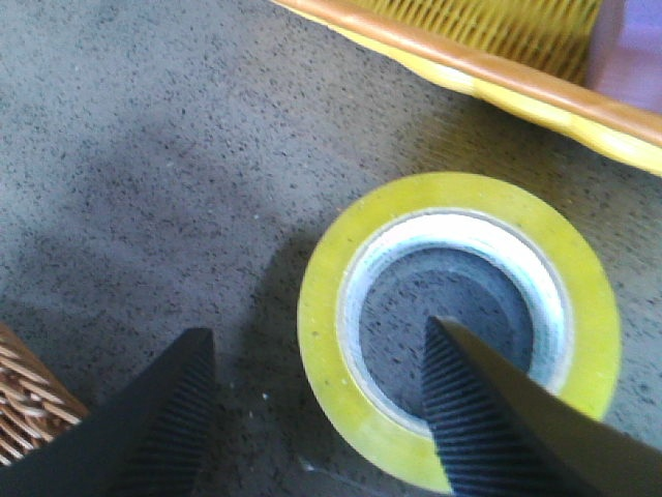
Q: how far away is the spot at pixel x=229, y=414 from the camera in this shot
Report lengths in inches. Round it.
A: Maybe 9 in.
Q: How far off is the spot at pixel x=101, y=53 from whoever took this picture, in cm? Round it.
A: I'd estimate 32 cm.
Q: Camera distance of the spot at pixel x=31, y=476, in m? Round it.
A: Roughly 0.06 m.
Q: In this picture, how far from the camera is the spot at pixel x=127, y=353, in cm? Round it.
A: Looks like 25 cm.
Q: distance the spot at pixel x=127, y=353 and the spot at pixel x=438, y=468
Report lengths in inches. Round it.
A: Approximately 6 in.
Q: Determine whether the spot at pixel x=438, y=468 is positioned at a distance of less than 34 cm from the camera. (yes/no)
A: yes
